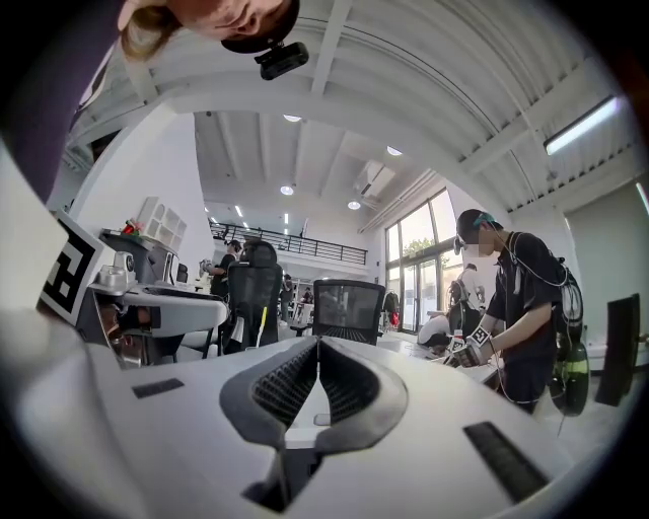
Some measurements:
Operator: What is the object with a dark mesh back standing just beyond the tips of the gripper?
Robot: It is an office chair.
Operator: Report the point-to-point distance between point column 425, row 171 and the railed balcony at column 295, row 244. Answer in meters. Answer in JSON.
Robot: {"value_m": 5.16}
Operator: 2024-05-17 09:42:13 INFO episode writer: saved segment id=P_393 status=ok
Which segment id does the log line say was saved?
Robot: The saved segment id is P_393.
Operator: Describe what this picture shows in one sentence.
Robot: A fisheye view past a gripper's dark ridged fingers shows a white, high-ceilinged workspace with desks, office chairs and several people, including one at the right wearing a dark shirt and headgear with cables.
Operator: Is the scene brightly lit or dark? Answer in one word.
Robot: Bright
